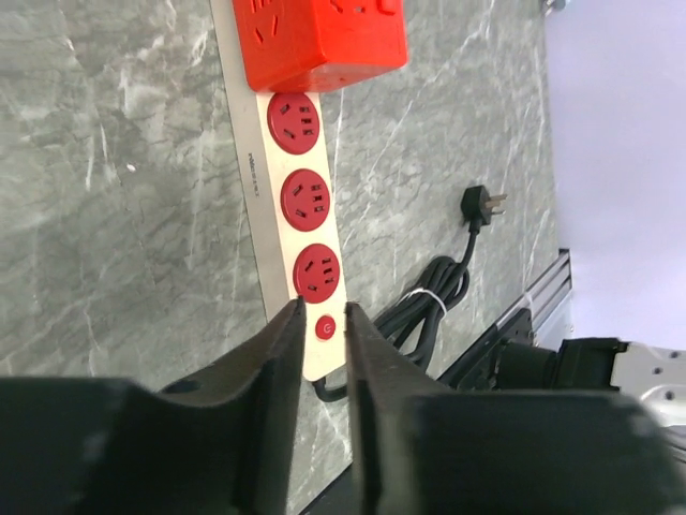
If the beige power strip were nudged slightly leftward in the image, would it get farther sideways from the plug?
yes
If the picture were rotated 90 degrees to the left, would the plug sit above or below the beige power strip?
above
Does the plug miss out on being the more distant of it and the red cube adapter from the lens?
no
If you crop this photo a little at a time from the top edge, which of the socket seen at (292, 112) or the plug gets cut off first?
the socket
